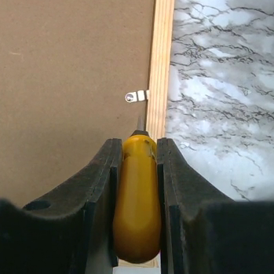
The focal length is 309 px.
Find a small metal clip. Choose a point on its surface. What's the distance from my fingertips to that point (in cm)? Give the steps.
Where the fingertips would meet: pixel (141, 146), depth ~ 14.9 cm
Small metal clip: pixel (137, 97), depth ~ 25.2 cm
Ahead = object depth - fingertip depth = 25.2 - 14.9 = 10.3 cm
Right of the fingertips ~ -0.8 cm
Down from the fingertips ~ -2.7 cm
Distance = sqrt(ahead**2 + right**2 + down**2) = sqrt(10.3**2 + (-0.8)**2 + (-2.7)**2) = 10.7 cm
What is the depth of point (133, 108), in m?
0.254
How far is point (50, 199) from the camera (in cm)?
7.4
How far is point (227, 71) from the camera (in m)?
0.260
